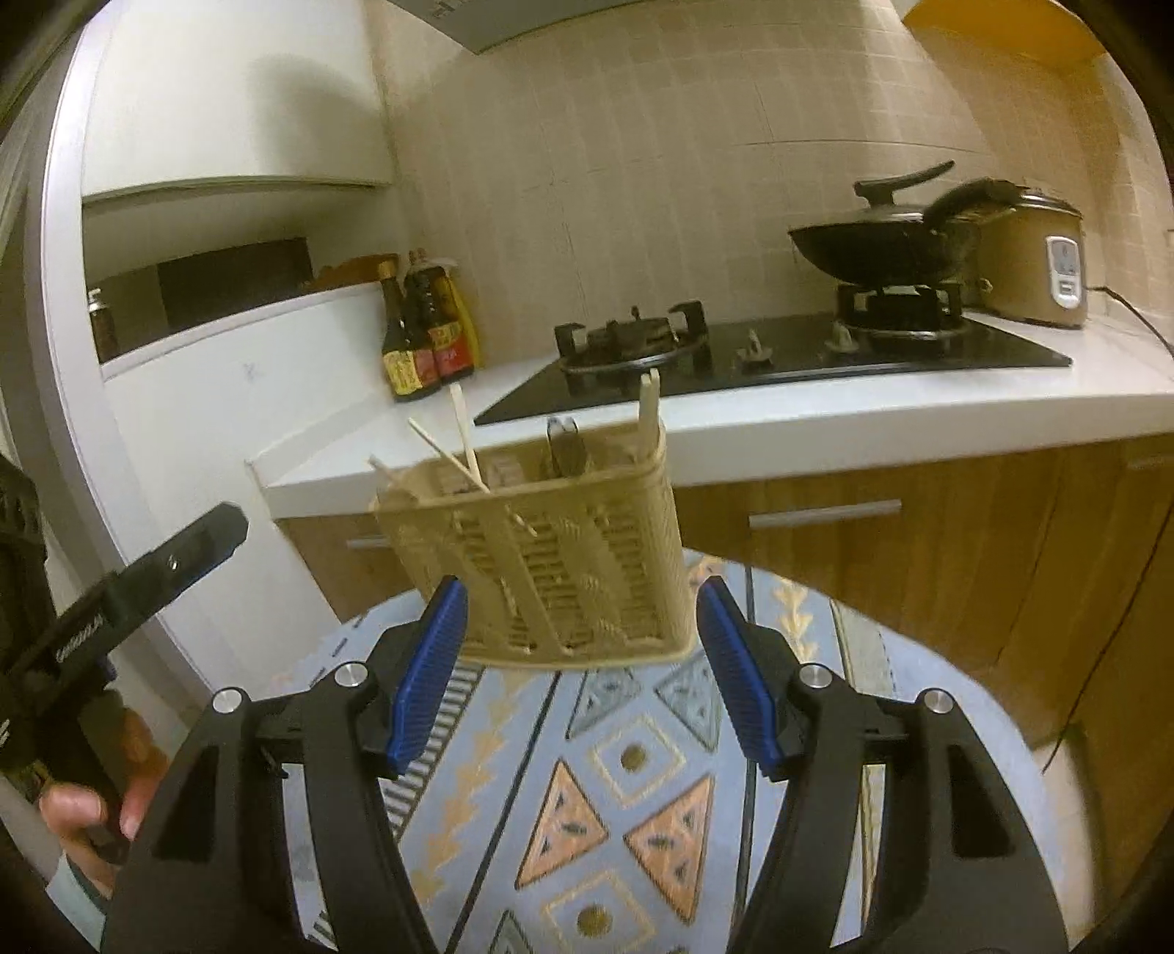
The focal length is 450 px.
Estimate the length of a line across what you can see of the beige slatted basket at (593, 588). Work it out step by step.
Real size ≈ 15.8 cm
Opposite edges: (514, 444), (550, 668)
Size in pixels = √((550 - 514)² + (668 - 444)²) = 227 px
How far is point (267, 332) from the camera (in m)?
0.550
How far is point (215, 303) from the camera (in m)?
0.699
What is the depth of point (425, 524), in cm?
25.7
